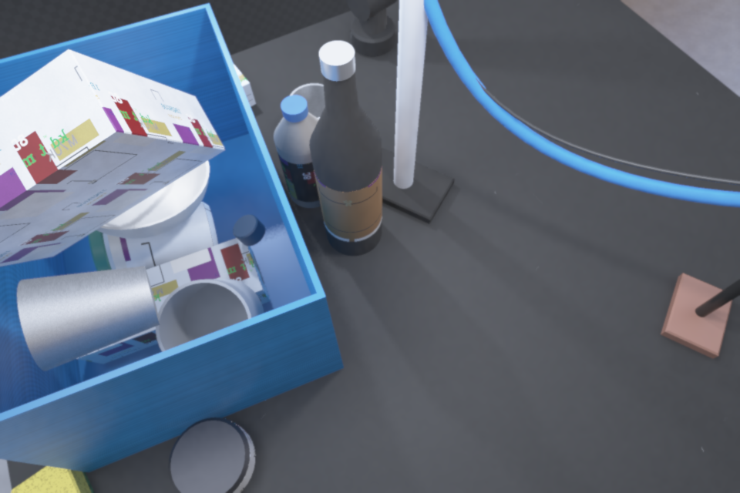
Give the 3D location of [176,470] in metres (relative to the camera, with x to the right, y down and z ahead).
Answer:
(-0.199, 0.231, 0.517)

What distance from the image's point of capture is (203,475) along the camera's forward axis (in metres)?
0.514

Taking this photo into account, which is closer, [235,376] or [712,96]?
[235,376]

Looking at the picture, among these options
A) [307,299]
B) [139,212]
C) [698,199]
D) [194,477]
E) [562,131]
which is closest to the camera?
[307,299]

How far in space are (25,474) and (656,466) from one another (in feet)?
2.257

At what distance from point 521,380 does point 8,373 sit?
52.9 cm

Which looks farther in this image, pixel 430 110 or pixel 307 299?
pixel 430 110

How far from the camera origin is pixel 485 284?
0.646 meters

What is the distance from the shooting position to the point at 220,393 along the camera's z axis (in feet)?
1.643

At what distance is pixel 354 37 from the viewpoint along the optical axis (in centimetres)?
83.1

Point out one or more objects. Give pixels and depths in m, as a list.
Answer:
- box [89,151]: 0.318 m
- bottle [297,151]: 0.602 m

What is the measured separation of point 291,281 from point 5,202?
1.178 ft

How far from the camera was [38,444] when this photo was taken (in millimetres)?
429

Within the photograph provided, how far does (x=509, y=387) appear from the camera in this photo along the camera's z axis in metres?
0.583

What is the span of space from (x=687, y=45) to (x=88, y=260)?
8.104 ft

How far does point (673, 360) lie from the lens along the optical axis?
0.595m

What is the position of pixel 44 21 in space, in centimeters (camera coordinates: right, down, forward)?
(-57.6, -39.8, 88.7)

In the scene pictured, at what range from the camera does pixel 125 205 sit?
18.66 inches
